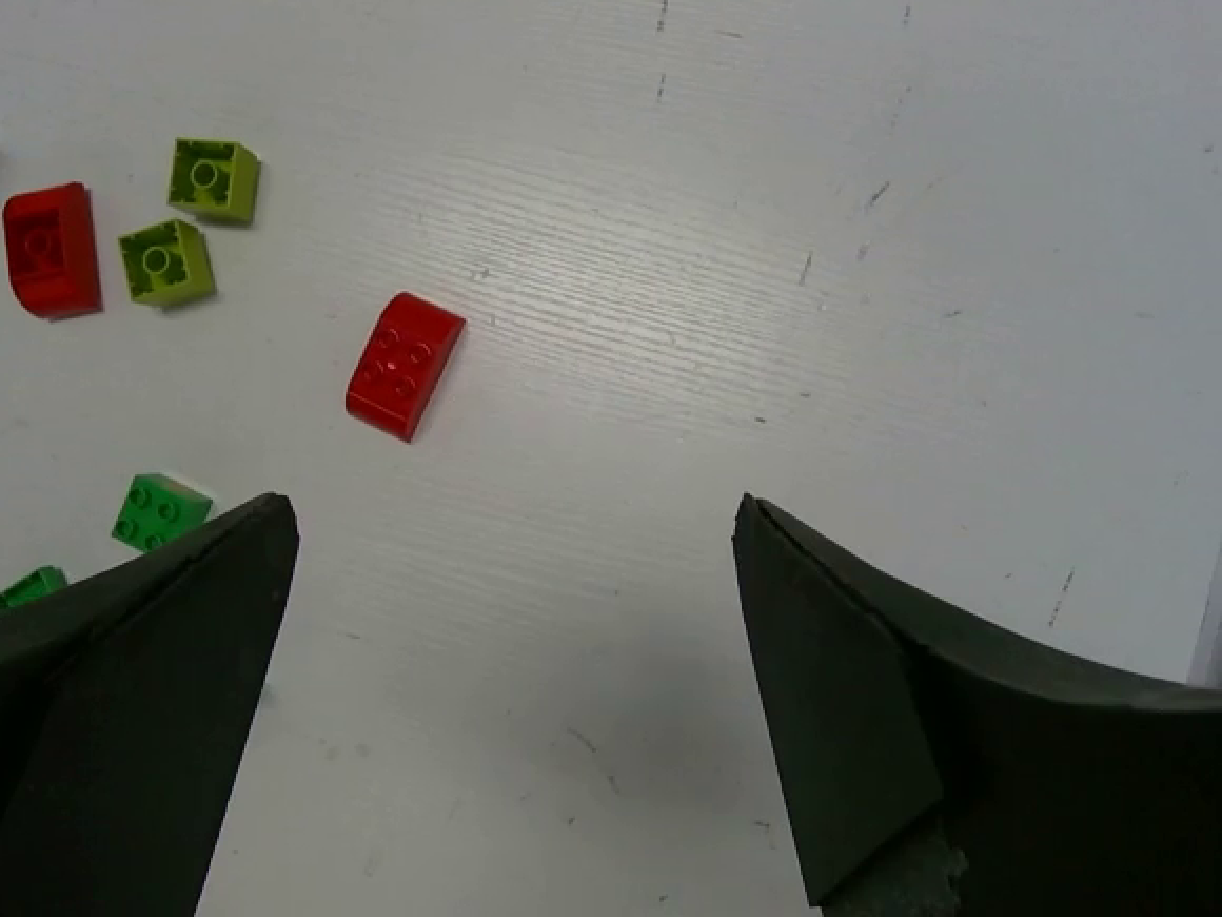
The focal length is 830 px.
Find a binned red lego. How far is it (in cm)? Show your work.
Location: (414, 338)
Edges: (375, 424), (429, 305)
Apparent span = √((429 - 375)² + (424 - 305)²) = 131 px
Physical span ≈ 5.9 cm
Distance from the camera = focal length · physical span / apparent span = 830 · 5.9 / 131 = 37.4 cm
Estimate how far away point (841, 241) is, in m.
0.36
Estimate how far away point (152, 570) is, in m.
0.10
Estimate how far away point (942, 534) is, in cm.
34.7
